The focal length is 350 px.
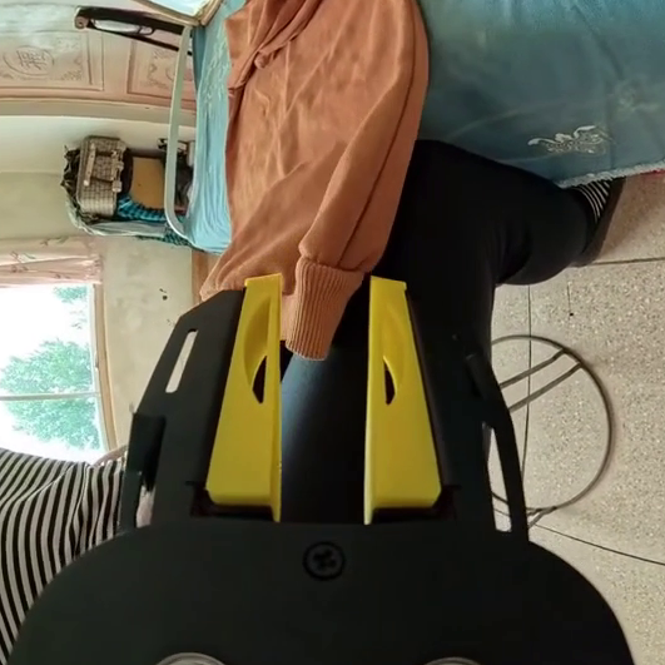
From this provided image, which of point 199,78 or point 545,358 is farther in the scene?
point 199,78

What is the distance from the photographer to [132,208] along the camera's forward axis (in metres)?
2.60

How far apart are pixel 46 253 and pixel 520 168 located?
3905 millimetres

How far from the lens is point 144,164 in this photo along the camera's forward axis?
259.5 centimetres

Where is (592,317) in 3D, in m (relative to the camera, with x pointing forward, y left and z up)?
(0.742, -0.652, 0.020)

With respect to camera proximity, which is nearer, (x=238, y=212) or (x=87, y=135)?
(x=238, y=212)

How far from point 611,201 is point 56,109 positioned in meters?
3.22

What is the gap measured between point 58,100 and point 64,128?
28.7 centimetres

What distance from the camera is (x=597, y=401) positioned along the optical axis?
0.75 metres

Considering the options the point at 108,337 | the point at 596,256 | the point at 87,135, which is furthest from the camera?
the point at 108,337

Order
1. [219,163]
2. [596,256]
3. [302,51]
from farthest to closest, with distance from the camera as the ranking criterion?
[219,163], [596,256], [302,51]

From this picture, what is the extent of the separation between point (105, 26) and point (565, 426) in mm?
2517

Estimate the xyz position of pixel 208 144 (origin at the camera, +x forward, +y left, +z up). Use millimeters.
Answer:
(1060, 434, 641)

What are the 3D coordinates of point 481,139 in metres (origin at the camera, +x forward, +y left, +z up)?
(0.385, -0.194, 0.243)

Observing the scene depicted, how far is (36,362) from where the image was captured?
2.96 m

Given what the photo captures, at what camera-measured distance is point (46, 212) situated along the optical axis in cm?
270.5

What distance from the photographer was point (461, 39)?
0.25 meters

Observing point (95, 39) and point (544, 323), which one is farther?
point (95, 39)

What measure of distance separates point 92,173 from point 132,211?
1.606 feet

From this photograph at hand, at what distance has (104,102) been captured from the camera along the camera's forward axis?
193.6cm

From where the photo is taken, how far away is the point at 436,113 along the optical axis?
34.9 centimetres

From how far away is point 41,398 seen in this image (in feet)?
9.94

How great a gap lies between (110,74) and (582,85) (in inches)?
103.20
